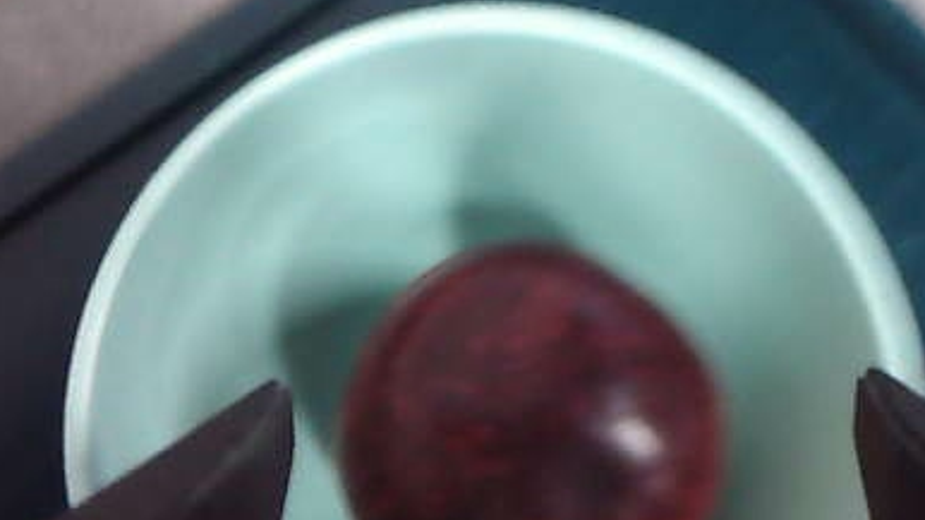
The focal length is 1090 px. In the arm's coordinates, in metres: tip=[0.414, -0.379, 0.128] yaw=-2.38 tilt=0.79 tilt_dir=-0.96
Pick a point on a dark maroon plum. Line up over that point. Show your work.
Dark maroon plum: pixel (533, 439)
Going straight down, the gripper lands at: (554, 449)
Offset right in the image ≈ -0.003 m
Offset up in the image ≈ 0.001 m
Image right, in the arm's axes = (cos(yaw), sin(yaw)) = (cos(-2.38), sin(-2.38)) = (-0.724, -0.690)
Image up, in the arm's axes = (-sin(yaw), cos(yaw)) = (0.690, -0.724)
Move = offset right × image right + offset up × image up = -0.003 × (-0.724, -0.690) + 0.001 × (0.690, -0.724) = (0.003, 0.001) m
Goal = tip + move = (0.414, -0.379) + (0.003, 0.001) = (0.417, -0.378) m
Length of the move = √(0.003² + 0.001²) = 0.003 m
Lined up before the move (within 0.02 m)? 0.003 < 0.02, so yes
